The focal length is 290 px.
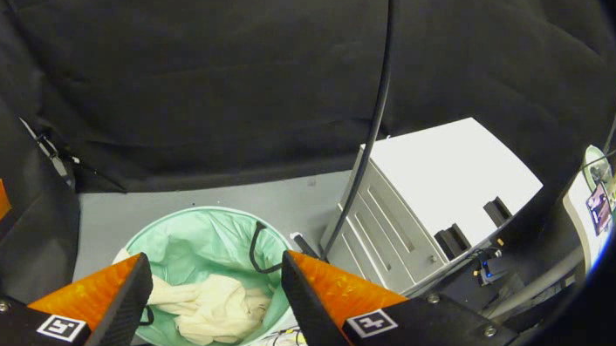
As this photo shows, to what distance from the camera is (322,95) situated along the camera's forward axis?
0.939 metres

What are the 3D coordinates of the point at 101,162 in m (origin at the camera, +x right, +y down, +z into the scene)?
(-0.778, -0.023, 0.855)

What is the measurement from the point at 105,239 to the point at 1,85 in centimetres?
76.4

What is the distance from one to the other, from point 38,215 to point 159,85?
691 millimetres

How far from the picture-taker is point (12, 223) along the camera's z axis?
479 millimetres

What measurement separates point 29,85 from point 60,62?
16.2 cm

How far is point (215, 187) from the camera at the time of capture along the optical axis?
1084 mm

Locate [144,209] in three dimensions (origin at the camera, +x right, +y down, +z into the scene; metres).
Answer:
(-0.630, 0.186, 0.961)

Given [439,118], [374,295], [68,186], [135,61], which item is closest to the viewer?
[374,295]

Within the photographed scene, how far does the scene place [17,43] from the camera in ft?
1.276

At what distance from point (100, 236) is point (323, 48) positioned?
3.704 ft

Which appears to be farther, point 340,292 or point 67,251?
point 67,251

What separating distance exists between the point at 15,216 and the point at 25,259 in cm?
17.1

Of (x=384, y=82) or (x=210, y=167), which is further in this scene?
(x=210, y=167)

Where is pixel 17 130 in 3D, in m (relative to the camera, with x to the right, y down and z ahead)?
(-0.937, -0.125, 0.535)

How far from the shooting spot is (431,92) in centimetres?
117.1

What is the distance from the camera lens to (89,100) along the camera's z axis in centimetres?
66.1

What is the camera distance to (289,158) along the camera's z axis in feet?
3.650

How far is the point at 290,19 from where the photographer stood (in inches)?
27.82

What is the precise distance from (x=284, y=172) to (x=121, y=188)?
69.1 centimetres

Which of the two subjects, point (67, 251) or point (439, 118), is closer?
point (67, 251)

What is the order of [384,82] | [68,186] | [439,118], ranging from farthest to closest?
[439,118]
[68,186]
[384,82]

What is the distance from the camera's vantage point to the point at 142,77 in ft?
2.218
